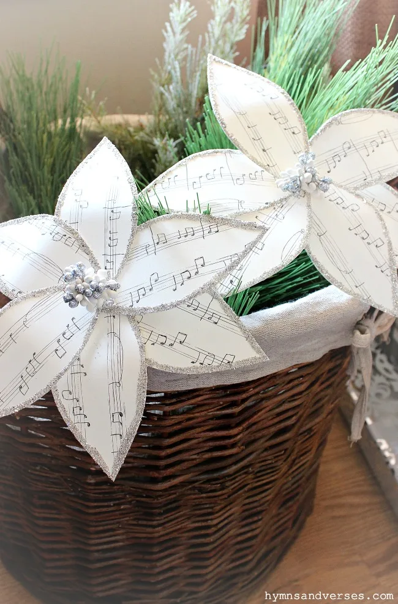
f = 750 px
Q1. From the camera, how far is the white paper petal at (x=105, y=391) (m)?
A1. 0.645 m

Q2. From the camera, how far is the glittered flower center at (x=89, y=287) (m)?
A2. 0.629 m

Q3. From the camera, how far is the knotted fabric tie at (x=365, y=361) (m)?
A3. 0.827 m

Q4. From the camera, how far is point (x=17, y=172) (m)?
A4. 0.903 m

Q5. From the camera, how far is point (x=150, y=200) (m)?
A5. 0.727 m

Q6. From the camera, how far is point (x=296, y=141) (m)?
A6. 0.720 m

